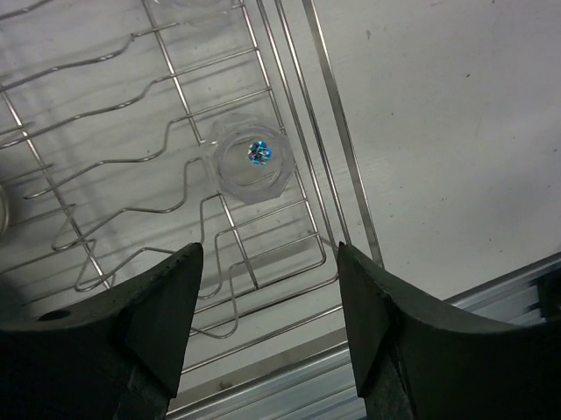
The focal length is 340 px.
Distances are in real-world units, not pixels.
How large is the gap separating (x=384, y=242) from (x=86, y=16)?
0.30 metres

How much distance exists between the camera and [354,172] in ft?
1.00

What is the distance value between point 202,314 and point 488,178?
0.994 feet

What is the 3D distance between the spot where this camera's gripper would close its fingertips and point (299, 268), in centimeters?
17.4

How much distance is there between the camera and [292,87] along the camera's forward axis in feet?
0.92

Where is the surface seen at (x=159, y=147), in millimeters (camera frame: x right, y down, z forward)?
(-101, -53, 274)

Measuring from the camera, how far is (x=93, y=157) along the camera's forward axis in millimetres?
267

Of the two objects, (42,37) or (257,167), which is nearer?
(257,167)

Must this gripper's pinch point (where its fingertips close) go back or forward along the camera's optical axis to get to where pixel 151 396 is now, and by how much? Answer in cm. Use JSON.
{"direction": "back", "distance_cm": 5.3}

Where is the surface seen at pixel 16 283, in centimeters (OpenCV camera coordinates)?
(-22.3, 5.8, 27.9)

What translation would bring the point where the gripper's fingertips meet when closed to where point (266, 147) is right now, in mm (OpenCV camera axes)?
(-3, -61, 44)

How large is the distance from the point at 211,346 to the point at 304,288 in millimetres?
104

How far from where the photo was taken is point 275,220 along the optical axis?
0.30 metres

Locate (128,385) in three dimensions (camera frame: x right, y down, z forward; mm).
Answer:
(-38, 42, 81)

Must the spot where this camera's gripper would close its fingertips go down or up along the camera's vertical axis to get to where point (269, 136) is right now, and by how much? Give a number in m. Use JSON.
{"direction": "up", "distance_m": 0.067}

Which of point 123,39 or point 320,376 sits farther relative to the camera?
point 320,376

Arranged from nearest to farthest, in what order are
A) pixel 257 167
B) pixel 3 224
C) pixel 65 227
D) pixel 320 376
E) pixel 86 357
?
pixel 86 357
pixel 257 167
pixel 3 224
pixel 65 227
pixel 320 376

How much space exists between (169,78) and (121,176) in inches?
3.41

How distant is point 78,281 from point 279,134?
221 mm

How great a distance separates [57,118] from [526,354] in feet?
1.01

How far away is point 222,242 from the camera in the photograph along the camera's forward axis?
301 mm

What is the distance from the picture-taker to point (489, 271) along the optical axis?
1.171ft

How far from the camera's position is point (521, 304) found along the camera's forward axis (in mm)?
371

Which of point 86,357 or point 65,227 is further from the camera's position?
point 65,227

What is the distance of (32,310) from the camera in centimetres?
28.3

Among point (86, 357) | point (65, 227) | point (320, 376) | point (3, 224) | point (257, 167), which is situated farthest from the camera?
point (320, 376)

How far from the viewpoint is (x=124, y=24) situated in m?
0.25
